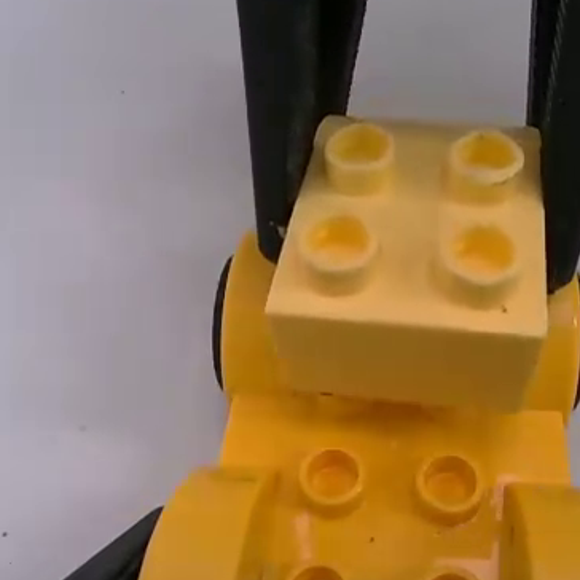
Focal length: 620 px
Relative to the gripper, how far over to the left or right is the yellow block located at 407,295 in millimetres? 3 to the right
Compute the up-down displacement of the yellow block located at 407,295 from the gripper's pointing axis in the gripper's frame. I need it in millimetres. 41 up
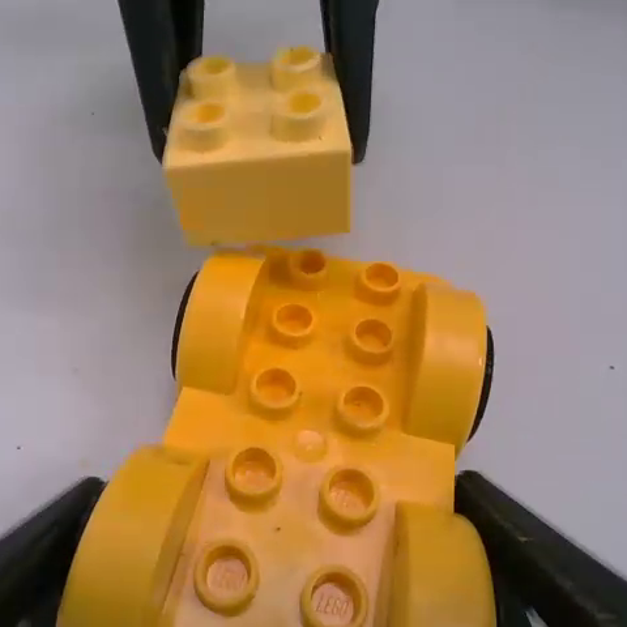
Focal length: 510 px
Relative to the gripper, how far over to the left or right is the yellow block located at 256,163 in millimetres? 4 to the left
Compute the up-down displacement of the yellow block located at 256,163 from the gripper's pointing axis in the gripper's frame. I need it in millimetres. 58 up
